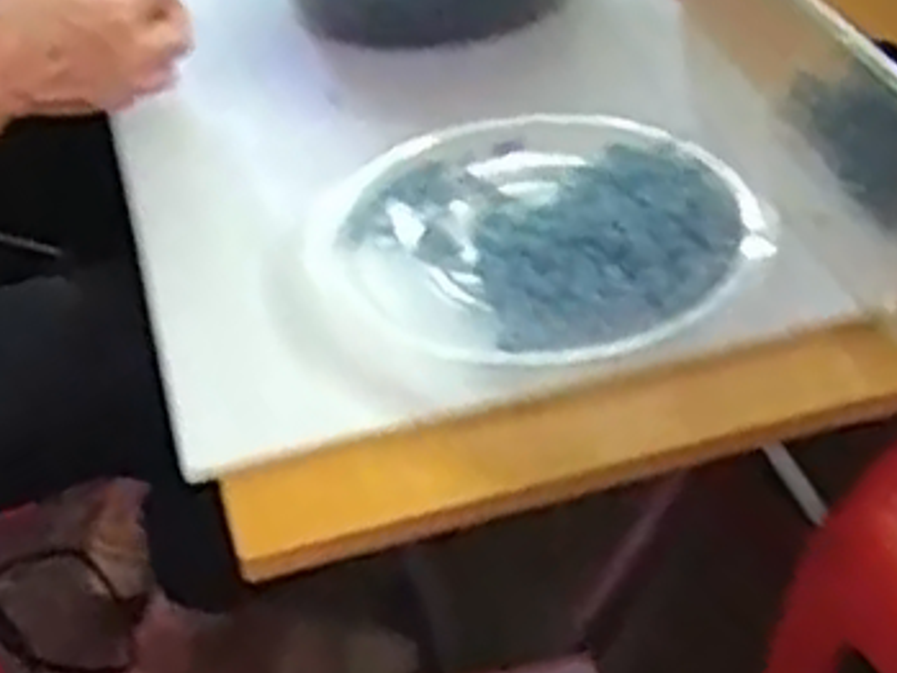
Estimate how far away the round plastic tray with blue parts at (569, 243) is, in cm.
79.5
